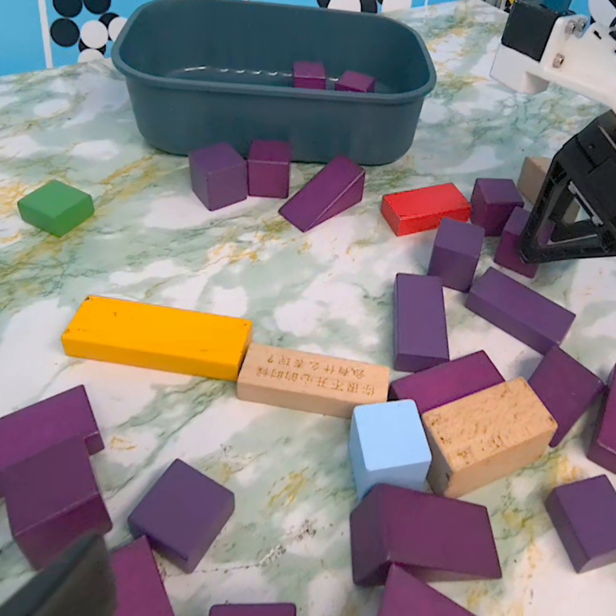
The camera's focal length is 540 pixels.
The light-blue cube at (387, 442) is roughly 0.034 meters across.
Along the camera's viewing axis, the light-blue cube at (387, 442) is 0.239 meters out.
